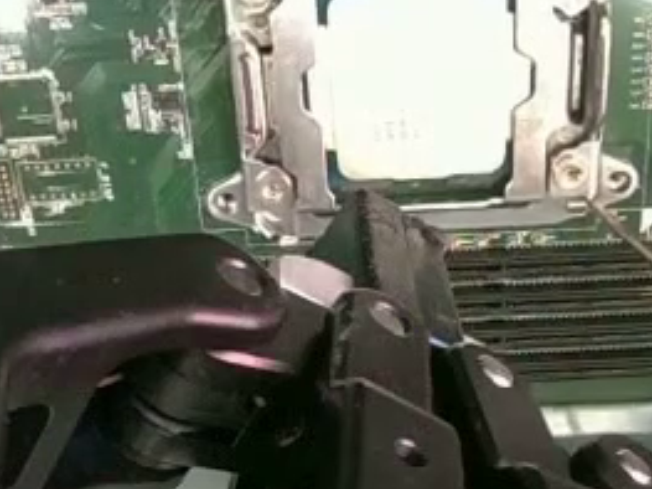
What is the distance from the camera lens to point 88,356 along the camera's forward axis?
0.09m

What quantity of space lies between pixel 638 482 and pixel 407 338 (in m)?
0.03

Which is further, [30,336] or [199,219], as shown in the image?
[199,219]

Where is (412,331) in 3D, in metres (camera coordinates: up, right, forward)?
(-0.011, 0.011, 0.128)

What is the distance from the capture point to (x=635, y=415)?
0.26 metres

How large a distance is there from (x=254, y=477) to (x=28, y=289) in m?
0.04

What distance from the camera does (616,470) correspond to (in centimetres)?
11.5

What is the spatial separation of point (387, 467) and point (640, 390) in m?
0.19

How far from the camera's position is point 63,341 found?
3.46 inches

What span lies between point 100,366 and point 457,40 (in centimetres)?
14.5

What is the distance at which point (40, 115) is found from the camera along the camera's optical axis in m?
0.24

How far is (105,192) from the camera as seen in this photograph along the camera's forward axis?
0.24 m

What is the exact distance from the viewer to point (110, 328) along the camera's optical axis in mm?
93

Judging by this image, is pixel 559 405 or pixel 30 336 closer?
pixel 30 336

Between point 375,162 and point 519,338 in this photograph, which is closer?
point 375,162

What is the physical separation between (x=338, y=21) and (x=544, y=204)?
0.07 m

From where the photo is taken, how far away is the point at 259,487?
10.8 cm

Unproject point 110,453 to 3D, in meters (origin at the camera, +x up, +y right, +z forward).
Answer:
(-0.023, -0.023, 0.105)

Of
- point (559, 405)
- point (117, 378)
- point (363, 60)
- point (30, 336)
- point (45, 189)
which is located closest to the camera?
point (30, 336)

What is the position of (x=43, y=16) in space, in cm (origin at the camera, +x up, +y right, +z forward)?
(5.2, -6.5, 22.7)

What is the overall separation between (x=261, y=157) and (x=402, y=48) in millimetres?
43

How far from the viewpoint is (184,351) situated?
0.343 feet

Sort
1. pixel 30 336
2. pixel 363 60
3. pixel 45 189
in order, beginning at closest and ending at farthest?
pixel 30 336, pixel 363 60, pixel 45 189
